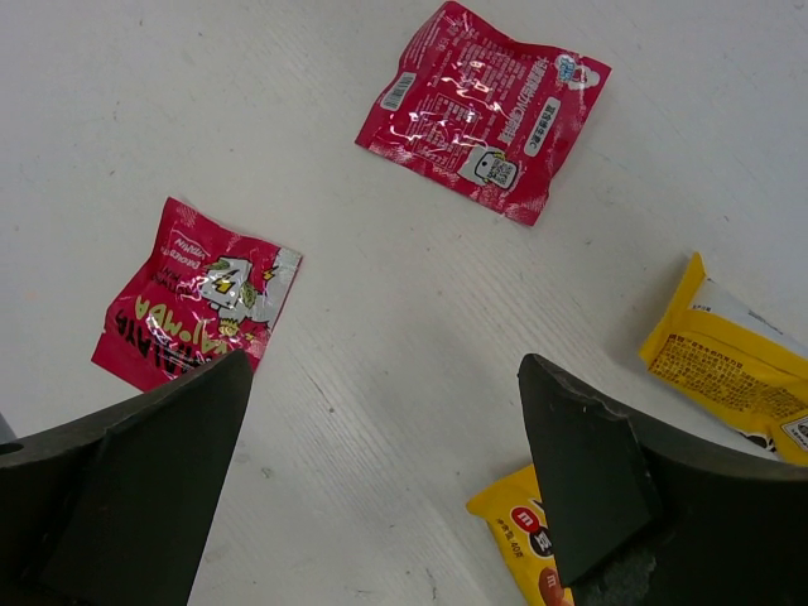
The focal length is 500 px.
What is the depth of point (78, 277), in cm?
27.8
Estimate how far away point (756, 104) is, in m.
0.247
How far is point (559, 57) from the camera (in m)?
0.251
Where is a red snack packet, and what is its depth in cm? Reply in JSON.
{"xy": [484, 110], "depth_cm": 25.5}
